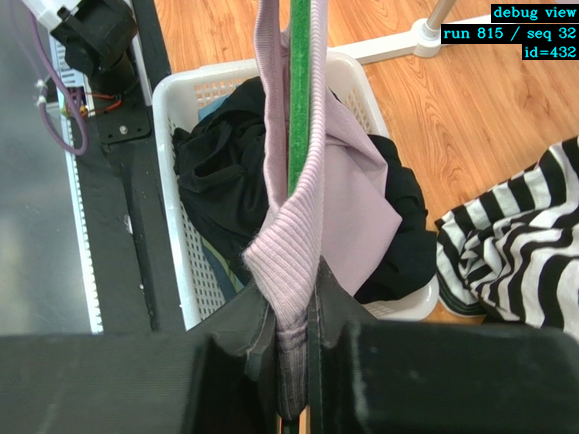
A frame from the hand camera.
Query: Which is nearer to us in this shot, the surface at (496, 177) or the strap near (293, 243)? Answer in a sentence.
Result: It looks like the strap near (293, 243) is nearer.
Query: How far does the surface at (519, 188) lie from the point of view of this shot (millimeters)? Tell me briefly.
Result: About 472 mm.
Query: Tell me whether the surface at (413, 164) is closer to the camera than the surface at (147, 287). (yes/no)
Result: no
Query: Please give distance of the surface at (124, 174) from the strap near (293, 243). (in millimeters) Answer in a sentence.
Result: The distance is about 495 mm.
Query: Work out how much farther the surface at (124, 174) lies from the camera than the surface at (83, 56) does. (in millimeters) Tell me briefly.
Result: About 77 mm further away.
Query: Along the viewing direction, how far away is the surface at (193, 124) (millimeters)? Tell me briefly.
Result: About 505 mm from the camera.
